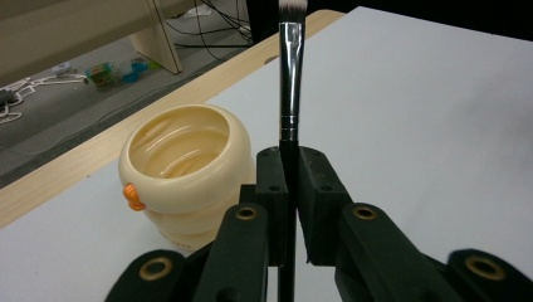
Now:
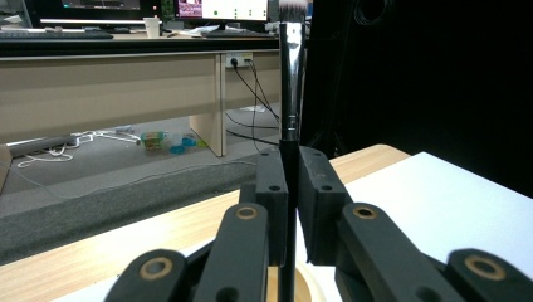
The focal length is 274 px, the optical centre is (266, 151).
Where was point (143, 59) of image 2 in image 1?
out of view
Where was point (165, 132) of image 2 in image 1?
[111, 63]
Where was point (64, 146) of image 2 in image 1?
[6, 105]
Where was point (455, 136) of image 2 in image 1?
out of view
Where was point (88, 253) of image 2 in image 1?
[59, 171]
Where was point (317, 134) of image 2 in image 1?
[270, 24]
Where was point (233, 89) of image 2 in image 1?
out of view
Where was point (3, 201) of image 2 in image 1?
out of view
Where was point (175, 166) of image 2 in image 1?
[134, 95]
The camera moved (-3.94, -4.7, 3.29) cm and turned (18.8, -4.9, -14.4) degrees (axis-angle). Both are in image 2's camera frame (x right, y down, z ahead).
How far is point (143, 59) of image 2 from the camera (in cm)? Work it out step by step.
Same point in image 1: out of view, so can't triangulate
Depth by eye ~ 130.9 cm
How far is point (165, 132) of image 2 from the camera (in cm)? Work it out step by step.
Same point in image 1: (111, 63)
Lens distortion: small
With the camera's turn undone = (111, 63) rotated by (-18.8, 4.9, 14.4) degrees = (162, 128)
Disparity in y = 128 - 132 = -4 px, too small to triangulate
Depth by eye ~ 203.3 cm
